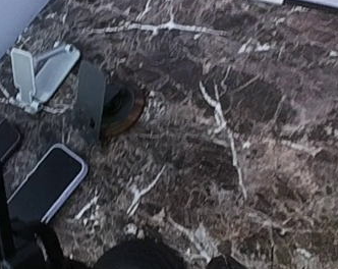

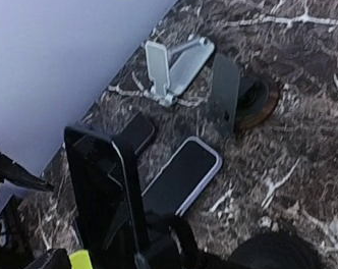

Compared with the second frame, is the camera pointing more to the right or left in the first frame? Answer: Right.
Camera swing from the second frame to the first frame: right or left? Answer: Right.
